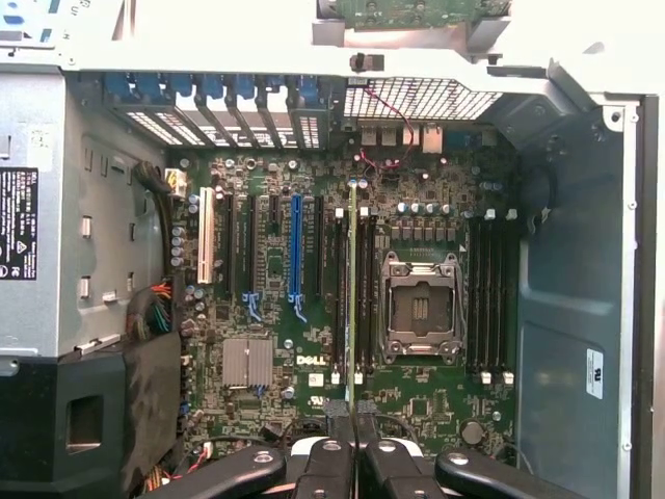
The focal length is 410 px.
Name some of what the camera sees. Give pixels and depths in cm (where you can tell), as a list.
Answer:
- CPU socket [423,307]: 37.9 cm
- ram [354,280]

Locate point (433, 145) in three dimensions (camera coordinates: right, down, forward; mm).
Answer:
(88, -94, 353)

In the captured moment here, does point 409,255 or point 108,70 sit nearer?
point 108,70

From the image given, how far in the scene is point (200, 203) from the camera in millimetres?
372

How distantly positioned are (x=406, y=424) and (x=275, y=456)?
1.017 feet

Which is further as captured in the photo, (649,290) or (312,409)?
(312,409)

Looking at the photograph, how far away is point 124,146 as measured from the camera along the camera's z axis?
0.30 m

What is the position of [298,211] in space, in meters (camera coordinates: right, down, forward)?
(-0.030, -0.039, 0.372)

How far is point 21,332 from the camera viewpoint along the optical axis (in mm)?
232

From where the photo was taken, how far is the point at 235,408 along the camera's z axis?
0.38m

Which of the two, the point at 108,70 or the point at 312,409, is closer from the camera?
the point at 108,70

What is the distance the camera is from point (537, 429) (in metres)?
0.34

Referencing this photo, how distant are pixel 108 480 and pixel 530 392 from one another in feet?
1.09

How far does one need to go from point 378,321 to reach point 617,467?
199mm

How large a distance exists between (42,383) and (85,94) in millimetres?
175

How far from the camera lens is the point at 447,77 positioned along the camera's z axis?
23.3 centimetres

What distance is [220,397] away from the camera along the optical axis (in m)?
0.38

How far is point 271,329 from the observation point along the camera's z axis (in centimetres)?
38.0
